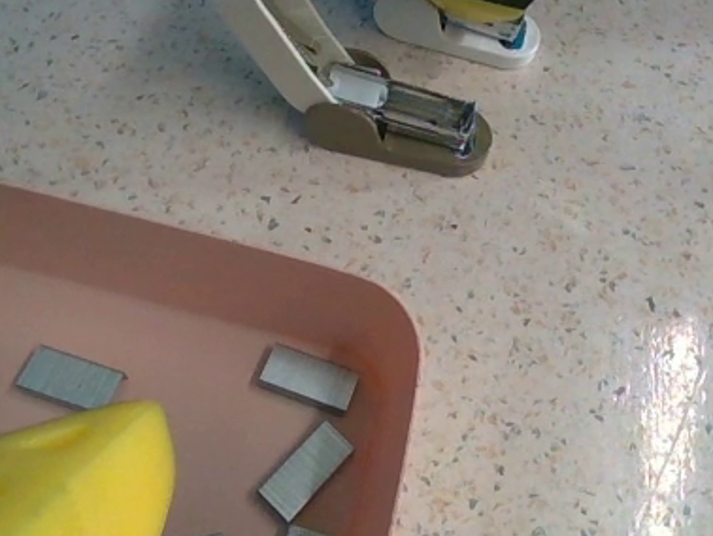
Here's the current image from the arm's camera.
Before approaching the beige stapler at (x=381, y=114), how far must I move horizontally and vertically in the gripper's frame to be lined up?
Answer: Left 2.3 cm, down 2.2 cm.
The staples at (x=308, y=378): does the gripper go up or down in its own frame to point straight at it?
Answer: Down.
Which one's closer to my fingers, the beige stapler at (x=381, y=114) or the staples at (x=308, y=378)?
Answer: The staples.
